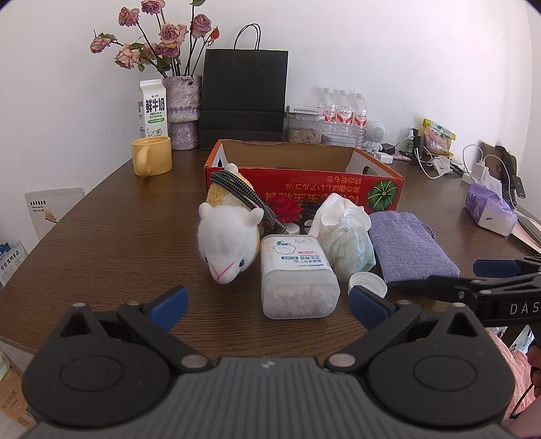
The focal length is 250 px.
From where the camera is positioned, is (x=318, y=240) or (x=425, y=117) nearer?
(x=318, y=240)

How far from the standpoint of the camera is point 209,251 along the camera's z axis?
0.611 feet

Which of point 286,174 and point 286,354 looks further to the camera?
point 286,174

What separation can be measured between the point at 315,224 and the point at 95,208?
0.380 m

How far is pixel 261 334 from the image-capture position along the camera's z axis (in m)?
0.201

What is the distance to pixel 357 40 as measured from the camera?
2.286 feet

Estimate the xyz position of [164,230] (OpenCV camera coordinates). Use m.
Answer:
(-0.145, 0.007, 0.330)

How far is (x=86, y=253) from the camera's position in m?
0.269

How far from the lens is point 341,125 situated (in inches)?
31.80

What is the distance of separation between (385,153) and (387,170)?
0.514m

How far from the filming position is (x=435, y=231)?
1.245ft

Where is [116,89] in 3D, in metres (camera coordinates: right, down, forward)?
(-0.553, -0.494, 0.695)

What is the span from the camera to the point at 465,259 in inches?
12.10

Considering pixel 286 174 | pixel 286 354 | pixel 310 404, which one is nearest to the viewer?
pixel 310 404

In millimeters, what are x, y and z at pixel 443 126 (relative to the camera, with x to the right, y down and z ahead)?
(790, -449, 876)

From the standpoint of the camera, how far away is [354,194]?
0.389 m

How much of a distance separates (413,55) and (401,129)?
1.095ft

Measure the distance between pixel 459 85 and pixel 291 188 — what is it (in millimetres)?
1109

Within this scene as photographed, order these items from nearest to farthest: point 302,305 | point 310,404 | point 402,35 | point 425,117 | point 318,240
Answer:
point 310,404
point 302,305
point 318,240
point 402,35
point 425,117

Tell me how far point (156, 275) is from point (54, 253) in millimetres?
177

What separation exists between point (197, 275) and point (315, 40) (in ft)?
2.813

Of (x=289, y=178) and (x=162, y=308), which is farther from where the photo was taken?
(x=289, y=178)

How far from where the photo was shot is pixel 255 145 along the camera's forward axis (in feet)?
1.818
